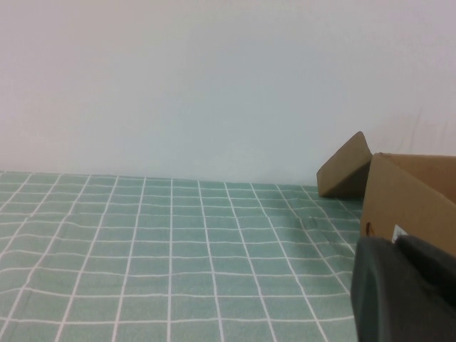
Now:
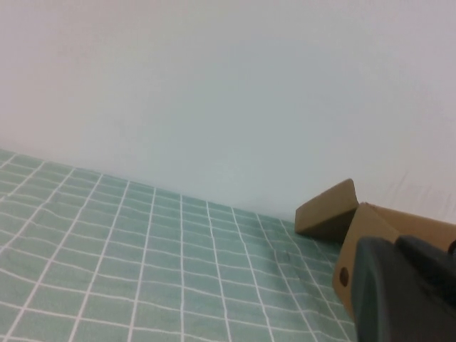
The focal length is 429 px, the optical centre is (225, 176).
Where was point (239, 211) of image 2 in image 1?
[258, 185]
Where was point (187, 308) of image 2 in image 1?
[221, 292]
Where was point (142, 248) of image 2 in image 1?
[167, 242]
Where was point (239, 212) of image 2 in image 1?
[259, 187]
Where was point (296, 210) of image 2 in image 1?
[317, 174]
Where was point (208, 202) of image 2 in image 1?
[226, 183]
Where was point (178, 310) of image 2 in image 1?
[212, 296]
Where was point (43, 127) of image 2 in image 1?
[51, 142]
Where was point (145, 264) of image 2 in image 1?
[173, 257]
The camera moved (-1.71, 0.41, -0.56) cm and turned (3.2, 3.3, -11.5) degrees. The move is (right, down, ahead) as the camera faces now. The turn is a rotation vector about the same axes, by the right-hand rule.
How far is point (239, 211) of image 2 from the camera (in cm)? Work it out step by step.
In image 1: (258, 185)
Lens distortion: small
Corrected for the turn = (258, 185) rotated by (-3.2, -3.3, 11.5) degrees = (229, 213)
Parallax in x = 229 − 239 = -10 px
Pixels from centre = 229 − 225 = 4 px
Depth = (focal length × move right − pixels from centre × move ahead) ÷ parallax = (429 × (-1.71) − 4 × (-0.56)) ÷ (-10) = (-733.59 − (-2.24)) ÷ (-10) = -731.35 ÷ (-10) = 73.1 cm
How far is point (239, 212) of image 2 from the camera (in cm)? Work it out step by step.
In image 1: (259, 187)
Lens distortion: small
Corrected for the turn = (259, 187) rotated by (-3.2, -3.3, 11.5) degrees = (229, 215)
Parallax in x = 229 − 239 = -10 px
Pixels from centre = 229 − 225 = 4 px
Depth = (focal length × move right − pixels from centre × move ahead) ÷ parallax = (429 × (-1.71) − 4 × (-0.56)) ÷ (-10) = (-733.59 − (-2.24)) ÷ (-10) = -731.35 ÷ (-10) = 73.1 cm
